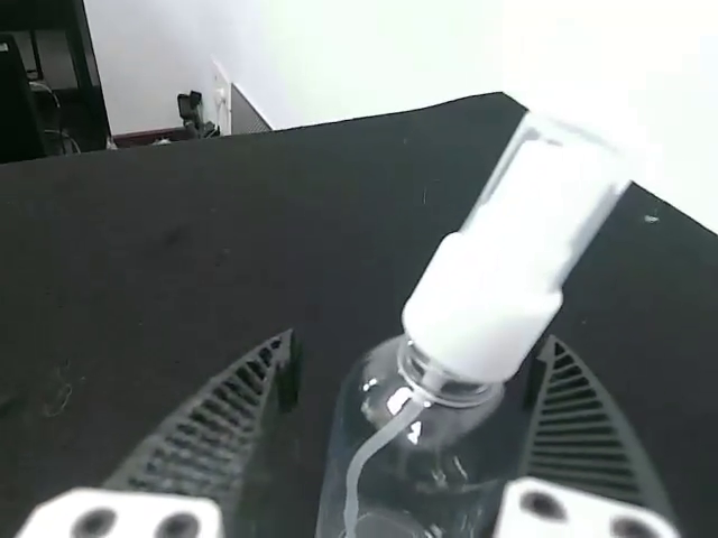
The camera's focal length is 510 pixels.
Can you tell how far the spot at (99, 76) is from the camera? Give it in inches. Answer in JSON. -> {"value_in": 65.3}
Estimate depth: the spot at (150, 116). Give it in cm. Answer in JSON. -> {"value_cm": 170.2}
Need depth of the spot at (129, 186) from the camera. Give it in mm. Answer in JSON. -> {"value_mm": 318}
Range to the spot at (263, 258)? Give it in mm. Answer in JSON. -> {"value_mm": 280}
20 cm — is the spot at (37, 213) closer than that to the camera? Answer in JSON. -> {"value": false}
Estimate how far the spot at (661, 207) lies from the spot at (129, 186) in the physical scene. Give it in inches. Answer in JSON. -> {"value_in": 14.0}
